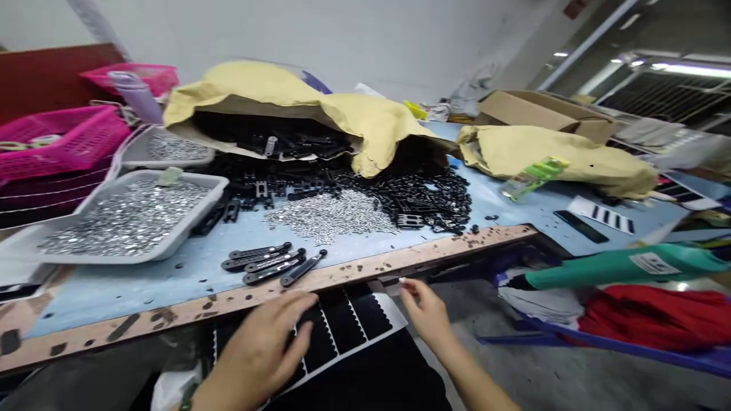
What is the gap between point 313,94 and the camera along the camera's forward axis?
0.563m

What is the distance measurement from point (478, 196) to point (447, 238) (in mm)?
300

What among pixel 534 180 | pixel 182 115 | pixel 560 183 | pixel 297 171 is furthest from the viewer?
pixel 560 183

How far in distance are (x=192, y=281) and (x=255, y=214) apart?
182 mm

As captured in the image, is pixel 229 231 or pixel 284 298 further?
pixel 229 231

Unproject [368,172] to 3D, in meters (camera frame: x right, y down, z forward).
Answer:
(0.024, -0.132, 0.528)

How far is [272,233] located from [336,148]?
37.7 cm

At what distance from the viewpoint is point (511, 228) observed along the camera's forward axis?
1.775 ft

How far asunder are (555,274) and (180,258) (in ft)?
1.900

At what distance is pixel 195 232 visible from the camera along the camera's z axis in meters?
0.340

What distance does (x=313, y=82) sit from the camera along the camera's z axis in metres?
1.132

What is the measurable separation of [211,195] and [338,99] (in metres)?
0.566

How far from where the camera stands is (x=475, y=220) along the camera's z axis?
20.74 inches

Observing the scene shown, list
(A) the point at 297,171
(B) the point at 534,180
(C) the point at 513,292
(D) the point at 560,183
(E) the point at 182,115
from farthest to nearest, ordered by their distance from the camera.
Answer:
(D) the point at 560,183
(C) the point at 513,292
(B) the point at 534,180
(A) the point at 297,171
(E) the point at 182,115

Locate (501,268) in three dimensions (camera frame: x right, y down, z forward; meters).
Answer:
(0.562, 0.329, 0.717)

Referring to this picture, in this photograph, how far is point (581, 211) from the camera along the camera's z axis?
645mm

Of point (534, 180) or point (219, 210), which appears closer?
point (219, 210)

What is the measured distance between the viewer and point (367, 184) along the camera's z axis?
558 mm

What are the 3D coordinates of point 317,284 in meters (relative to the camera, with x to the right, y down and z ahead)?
(-0.075, 0.184, 0.316)

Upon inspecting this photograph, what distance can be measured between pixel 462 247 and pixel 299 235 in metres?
0.391

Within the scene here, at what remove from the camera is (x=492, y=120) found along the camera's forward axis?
1.142 meters

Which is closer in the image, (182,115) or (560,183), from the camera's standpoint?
(182,115)

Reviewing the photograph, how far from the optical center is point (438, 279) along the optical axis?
1038mm
